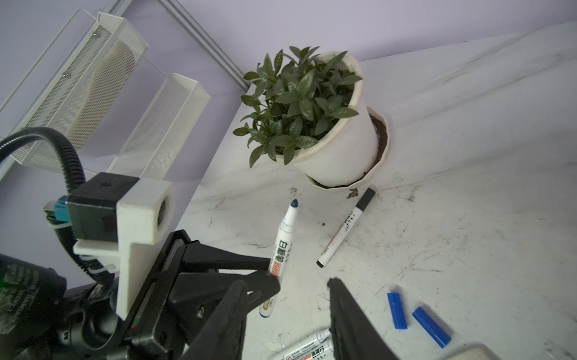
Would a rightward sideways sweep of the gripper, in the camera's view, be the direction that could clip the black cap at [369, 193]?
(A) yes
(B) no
(A)
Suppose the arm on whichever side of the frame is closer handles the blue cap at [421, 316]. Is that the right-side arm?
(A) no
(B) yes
(B)
